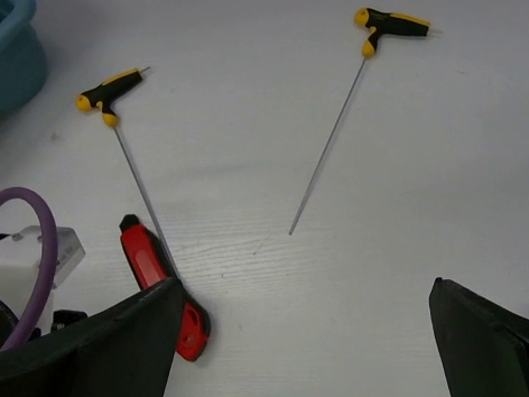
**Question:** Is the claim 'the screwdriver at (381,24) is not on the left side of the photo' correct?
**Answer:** yes

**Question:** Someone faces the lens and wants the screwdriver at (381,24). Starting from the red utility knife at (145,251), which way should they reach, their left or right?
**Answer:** left

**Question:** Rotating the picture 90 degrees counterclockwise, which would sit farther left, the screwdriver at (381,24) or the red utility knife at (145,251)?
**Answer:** the screwdriver

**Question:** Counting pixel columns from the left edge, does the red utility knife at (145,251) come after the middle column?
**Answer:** no

